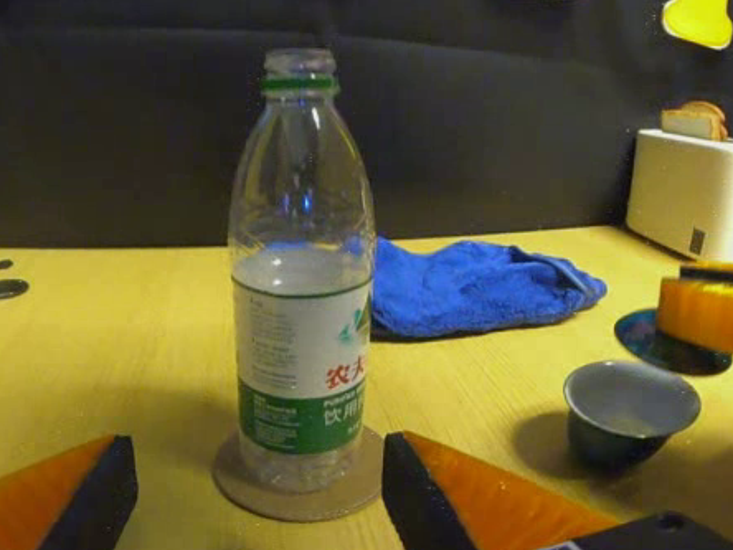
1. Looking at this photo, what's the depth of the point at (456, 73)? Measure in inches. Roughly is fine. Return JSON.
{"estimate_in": 20}
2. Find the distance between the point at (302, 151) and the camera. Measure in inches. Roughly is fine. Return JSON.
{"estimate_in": 7}
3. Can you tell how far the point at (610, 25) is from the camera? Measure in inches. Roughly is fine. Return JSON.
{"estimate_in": 21}
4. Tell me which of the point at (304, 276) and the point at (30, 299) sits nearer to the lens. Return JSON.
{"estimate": "point at (304, 276)"}
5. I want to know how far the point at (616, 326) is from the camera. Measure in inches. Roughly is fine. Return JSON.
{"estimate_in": 17}
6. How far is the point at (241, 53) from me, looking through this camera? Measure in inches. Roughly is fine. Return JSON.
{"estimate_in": 18}
